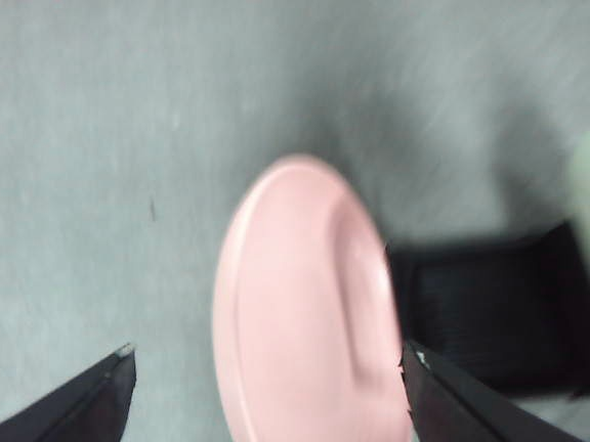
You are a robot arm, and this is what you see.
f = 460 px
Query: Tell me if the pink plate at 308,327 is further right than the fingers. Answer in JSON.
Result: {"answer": true}
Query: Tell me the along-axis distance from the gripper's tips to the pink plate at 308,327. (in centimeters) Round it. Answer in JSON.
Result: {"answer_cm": 13}
